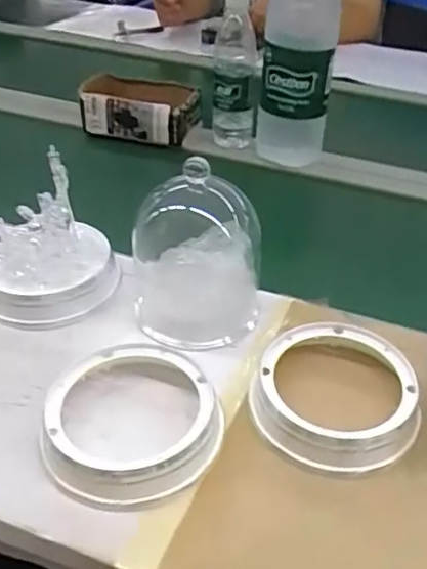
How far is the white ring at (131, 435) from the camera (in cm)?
51.0
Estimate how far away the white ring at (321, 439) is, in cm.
54.1
